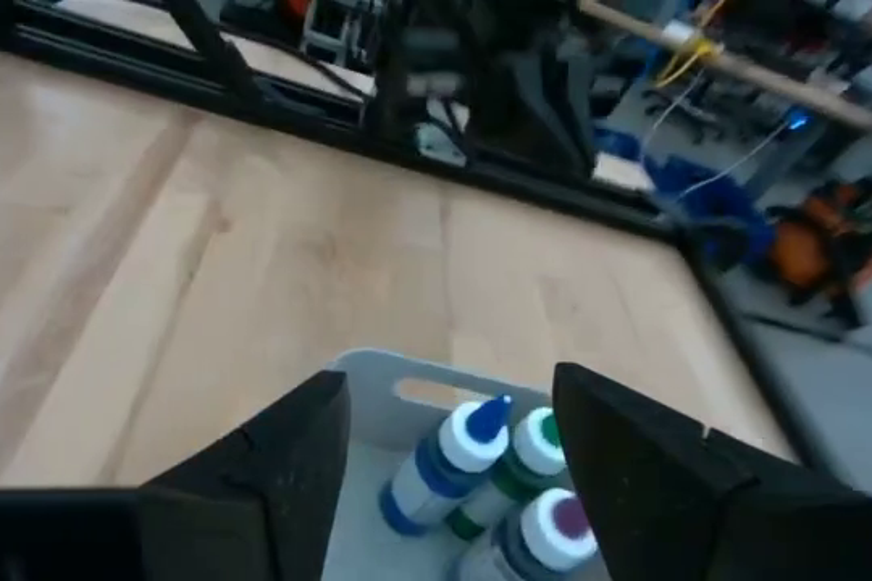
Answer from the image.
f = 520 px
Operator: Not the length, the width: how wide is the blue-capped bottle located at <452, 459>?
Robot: 30mm
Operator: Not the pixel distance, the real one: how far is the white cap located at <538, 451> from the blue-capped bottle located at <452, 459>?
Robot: 36mm
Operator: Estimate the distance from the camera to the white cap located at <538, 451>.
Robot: 220mm
